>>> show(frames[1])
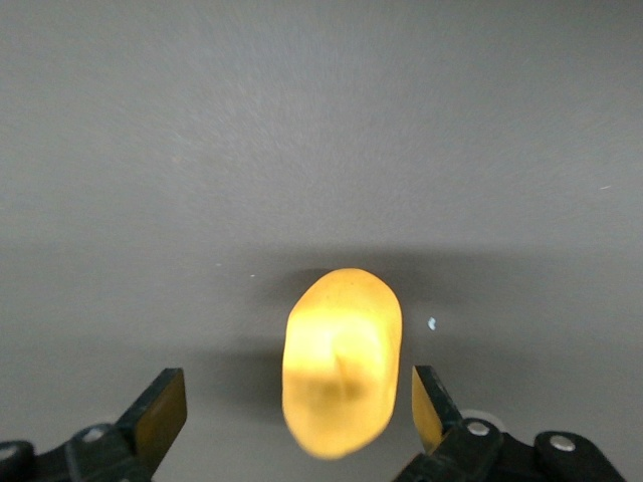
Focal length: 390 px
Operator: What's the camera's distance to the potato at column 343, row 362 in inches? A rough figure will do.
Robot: 7 in
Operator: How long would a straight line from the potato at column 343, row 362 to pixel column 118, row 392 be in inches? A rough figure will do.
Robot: 6 in
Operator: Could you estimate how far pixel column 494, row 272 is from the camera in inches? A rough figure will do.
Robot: 9 in
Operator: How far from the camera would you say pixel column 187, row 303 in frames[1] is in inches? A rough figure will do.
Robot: 9 in
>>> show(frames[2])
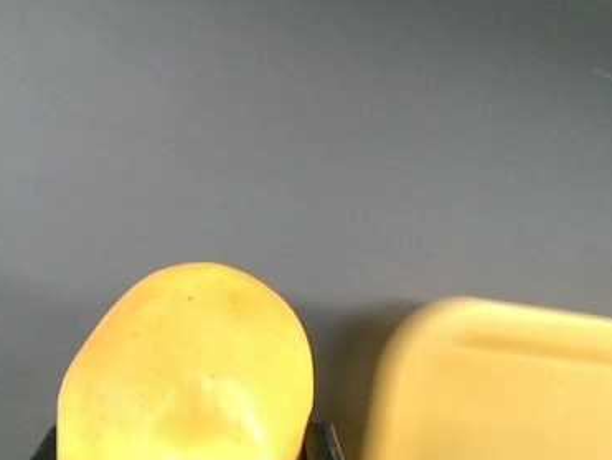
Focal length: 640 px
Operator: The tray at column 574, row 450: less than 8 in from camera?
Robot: No
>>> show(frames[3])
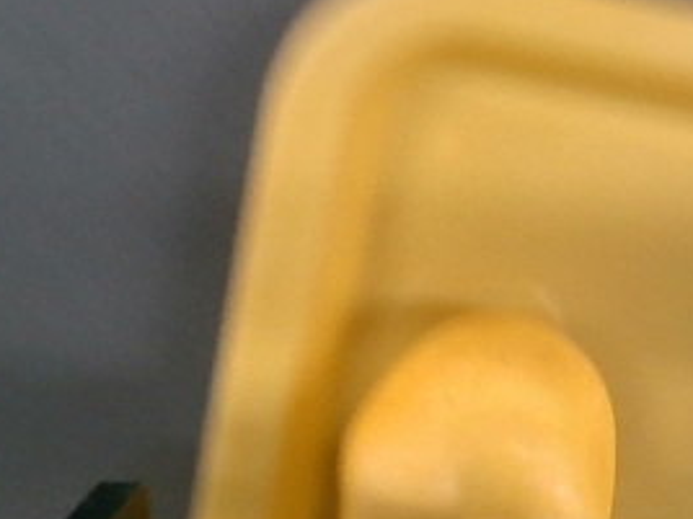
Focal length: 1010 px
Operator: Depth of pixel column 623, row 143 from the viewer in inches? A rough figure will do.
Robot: 8 in
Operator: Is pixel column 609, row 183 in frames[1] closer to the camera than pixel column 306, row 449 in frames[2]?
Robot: No
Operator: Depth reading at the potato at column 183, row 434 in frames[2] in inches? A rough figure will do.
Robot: 5 in
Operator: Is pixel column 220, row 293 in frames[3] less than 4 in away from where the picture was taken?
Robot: No
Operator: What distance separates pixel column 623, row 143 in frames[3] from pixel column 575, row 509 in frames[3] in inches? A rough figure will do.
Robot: 3 in
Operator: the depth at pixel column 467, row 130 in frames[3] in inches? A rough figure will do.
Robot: 8 in
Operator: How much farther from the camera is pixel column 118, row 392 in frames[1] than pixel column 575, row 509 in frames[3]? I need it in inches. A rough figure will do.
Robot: 2 in
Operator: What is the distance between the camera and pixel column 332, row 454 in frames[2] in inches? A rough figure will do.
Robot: 6 in
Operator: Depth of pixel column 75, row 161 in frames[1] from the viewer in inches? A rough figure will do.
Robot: 8 in
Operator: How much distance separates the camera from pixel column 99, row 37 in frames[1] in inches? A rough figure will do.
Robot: 8 in
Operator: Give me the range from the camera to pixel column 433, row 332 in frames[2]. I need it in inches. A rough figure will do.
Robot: 11 in
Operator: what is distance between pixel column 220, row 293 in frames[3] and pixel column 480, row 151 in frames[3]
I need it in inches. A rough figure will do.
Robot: 3 in
